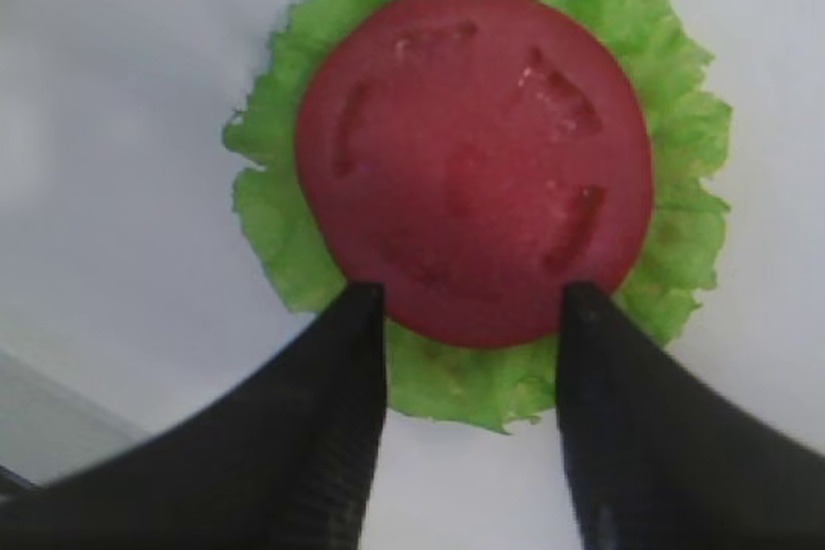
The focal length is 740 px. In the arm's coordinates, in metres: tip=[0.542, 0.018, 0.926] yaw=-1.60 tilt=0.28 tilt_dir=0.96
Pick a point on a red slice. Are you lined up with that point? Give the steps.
Red slice: pixel (475, 166)
Going straight down, the gripper lands at: (524, 280)
Gap right in the image ≈ -0.013 m
Gap up in the image ≈ 0.026 m
Image right, in the arm's axes = (cos(yaw), sin(yaw)) = (cos(-1.60), sin(-1.60)) = (-0.029, -1.000)
Image up, in the arm's axes = (-sin(yaw), cos(yaw)) = (1.000, -0.029)
Move = gap right × image right + gap up × image up = -0.013 × (-0.029, -1.000) + 0.026 × (1.000, -0.029) = (0.026, 0.012) m
Target = tip + move = (0.542, 0.018) + (0.026, 0.012) = (0.568, 0.030) m
Distance to move = √(0.026² + 0.012²) = 0.029 m
Lined up (within 0.02 m)? 0.029 ≥ 0.02, so no
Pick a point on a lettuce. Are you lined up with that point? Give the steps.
Lettuce: pixel (488, 390)
Going straight down, the gripper lands at: (524, 280)
Gap right in the image ≈ -0.009 m
Gap up in the image ≈ -0.031 m
Image right, in the arm's axes = (cos(yaw), sin(yaw)) = (cos(-1.60), sin(-1.60)) = (-0.029, -1.000)
Image up, in the arm's axes = (-sin(yaw), cos(yaw)) = (1.000, -0.029)
Move = gap right × image right + gap up × image up = -0.009 × (-0.029, -1.000) + (-0.031) × (1.000, -0.029) = (-0.031, 0.010) m
Target = tip + move = (0.542, 0.018) + (-0.031, 0.010) = (0.511, 0.028) m
Distance to move = √((-0.031)² + 0.010²) = 0.033 m
Lined up (within 0.02 m)? 0.033 ≥ 0.02, so no
